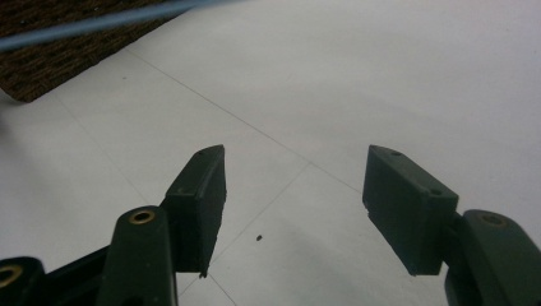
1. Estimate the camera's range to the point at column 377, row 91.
Approximately 21.8 centimeters.
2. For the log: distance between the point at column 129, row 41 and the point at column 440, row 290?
Roughly 37.8 centimeters in a straight line.
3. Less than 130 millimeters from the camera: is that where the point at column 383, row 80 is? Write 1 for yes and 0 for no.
0
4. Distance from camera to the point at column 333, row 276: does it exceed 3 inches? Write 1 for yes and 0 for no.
1
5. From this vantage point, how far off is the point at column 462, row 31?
24.8 centimeters.
